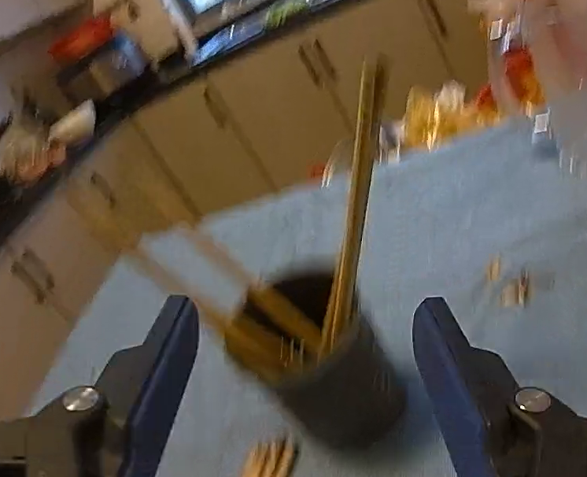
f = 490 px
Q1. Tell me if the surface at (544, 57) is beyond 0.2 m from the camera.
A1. Yep.

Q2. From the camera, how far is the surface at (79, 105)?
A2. Around 1.67 m.

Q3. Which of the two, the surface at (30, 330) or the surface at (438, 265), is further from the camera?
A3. The surface at (30, 330).

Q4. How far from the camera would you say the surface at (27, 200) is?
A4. Around 1.21 m.

